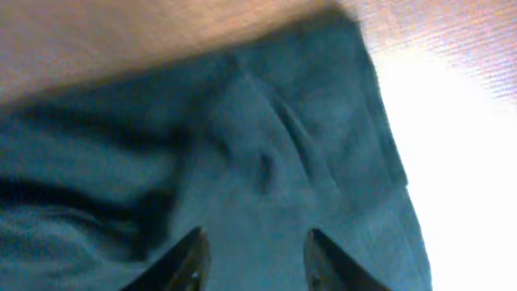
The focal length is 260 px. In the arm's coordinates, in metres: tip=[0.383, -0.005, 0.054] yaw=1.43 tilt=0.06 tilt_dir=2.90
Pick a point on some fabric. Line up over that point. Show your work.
Fabric: pixel (236, 144)
Going straight down, the gripper lands at: (255, 166)
Gap right in the image ≈ -0.011 m
Gap up in the image ≈ 0.014 m
Image right, in the arm's axes = (cos(yaw), sin(yaw)) = (cos(1.43), sin(1.43)) = (0.140, 0.990)
Image up, in the arm's axes = (-sin(yaw), cos(yaw)) = (-0.990, 0.140)
Move = gap right * image right + gap up * image up = -0.011 * (0.140, 0.990) + 0.014 * (-0.990, 0.140) = (-0.015, -0.009) m
Goal = tip + move = (0.383, -0.005) + (-0.015, -0.009) = (0.368, -0.014) m
Length of the move = sqrt((-0.015)^2 + (-0.009)^2) = 0.017 m
Lined up before moving (within 0.02 m)? 0.017 < 0.02, so yes
